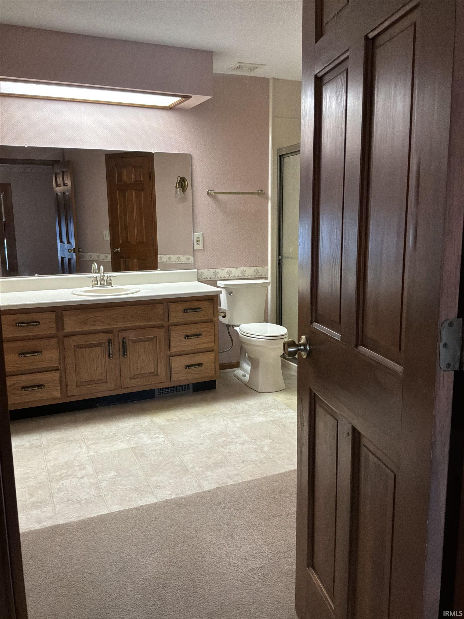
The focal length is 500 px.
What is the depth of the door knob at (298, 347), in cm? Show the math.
Edges: (283, 346), (309, 346)
Actual size ≈ 7.8 cm
Apparent size = 309 - 283 = 26 px
Depth = focal length · actual size / apparent size = 500 · 7.8 / 26 = 150.0 cm
